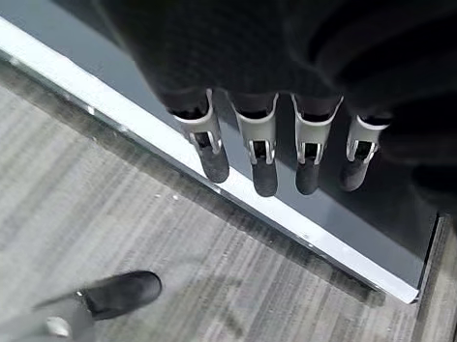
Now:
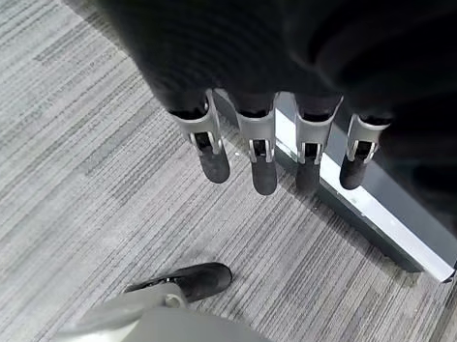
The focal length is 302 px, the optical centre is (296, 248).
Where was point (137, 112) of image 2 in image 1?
[54, 169]
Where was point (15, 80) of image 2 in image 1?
out of view
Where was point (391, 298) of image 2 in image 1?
[362, 321]
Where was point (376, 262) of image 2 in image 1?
[341, 287]
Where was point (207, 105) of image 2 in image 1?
on the gripper
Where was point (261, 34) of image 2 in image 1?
on the gripper
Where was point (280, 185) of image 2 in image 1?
[228, 223]
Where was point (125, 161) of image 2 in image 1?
[46, 227]
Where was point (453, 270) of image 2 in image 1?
[417, 291]
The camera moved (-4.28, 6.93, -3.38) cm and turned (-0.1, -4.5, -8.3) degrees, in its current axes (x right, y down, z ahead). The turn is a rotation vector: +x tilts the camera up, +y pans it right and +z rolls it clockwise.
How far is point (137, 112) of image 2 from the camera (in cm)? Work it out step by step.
In image 1: (54, 169)
Lens distortion: small
Corrected for the turn = (54, 169) rotated by (0.1, 4.5, 8.3) degrees = (103, 142)
Disparity in x = 103 - 137 = -34 px
Pixels from centre = 103 - 296 = -193 px
Depth = (focal length * move right - pixels from centre * move ahead) / disparity = (302 * (-4.28) - (-193) * (-3.38)) / (-34) = (-1292.56 - 652.34) / (-34) = -1944.9 / (-34) = 57.2 cm
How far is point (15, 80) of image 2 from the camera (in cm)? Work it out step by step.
In image 1: out of view, so can't triangulate
Depth: about 52.0 cm
